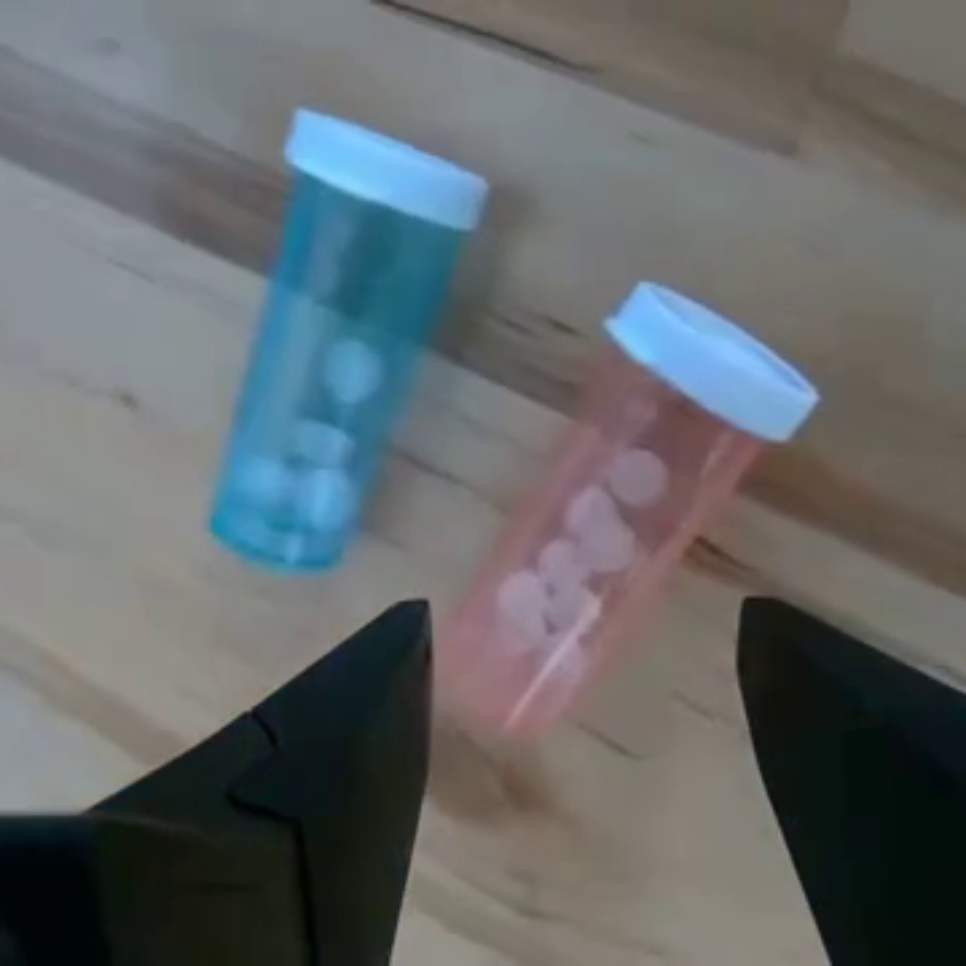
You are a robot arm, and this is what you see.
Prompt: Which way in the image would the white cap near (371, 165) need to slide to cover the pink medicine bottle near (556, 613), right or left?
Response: right

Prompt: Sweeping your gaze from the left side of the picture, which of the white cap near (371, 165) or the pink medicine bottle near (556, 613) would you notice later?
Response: the pink medicine bottle

